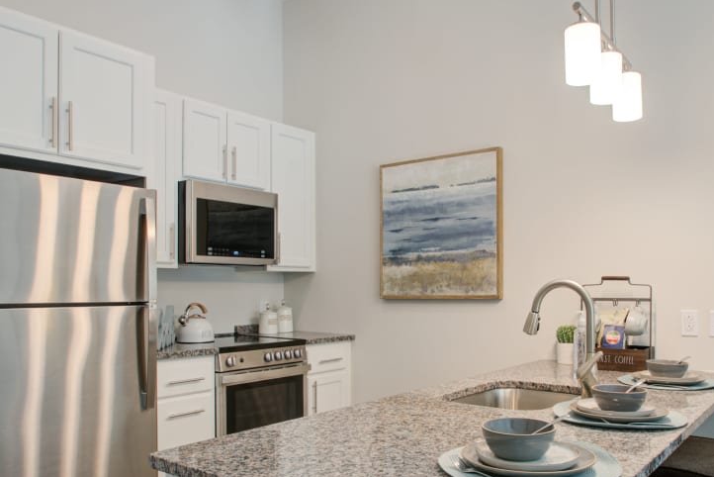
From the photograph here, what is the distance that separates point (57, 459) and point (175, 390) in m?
0.66

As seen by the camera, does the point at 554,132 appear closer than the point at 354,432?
No

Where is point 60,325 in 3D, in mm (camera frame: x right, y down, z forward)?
(-1107, 328, 2352)

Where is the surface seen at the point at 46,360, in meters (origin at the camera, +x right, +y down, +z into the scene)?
(-1.14, 0.45, 2.32)

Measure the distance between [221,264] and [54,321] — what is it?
1231 mm

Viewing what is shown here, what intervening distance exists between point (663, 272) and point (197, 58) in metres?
2.96

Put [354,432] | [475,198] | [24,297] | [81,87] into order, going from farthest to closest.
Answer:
[475,198], [81,87], [24,297], [354,432]

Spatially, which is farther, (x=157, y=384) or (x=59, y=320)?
(x=157, y=384)

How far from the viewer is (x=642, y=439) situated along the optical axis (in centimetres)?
131

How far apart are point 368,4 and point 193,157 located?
59.4 inches

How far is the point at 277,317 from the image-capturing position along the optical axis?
3987mm

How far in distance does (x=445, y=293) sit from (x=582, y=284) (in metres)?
0.81

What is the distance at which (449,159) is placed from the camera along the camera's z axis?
134 inches

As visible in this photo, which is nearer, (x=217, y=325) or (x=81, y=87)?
(x=81, y=87)

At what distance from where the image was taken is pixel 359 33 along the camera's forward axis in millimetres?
3962

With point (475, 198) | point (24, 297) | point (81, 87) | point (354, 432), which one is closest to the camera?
point (354, 432)

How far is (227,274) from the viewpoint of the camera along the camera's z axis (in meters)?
3.93

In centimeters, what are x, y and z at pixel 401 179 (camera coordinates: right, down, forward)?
(27, -35, 363)

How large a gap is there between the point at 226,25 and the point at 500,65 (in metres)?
1.87

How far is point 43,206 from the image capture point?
234 centimetres

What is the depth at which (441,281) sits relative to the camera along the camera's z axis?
341cm

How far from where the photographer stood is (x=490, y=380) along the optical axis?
2.27 m

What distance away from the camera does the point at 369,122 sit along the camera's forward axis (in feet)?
12.7
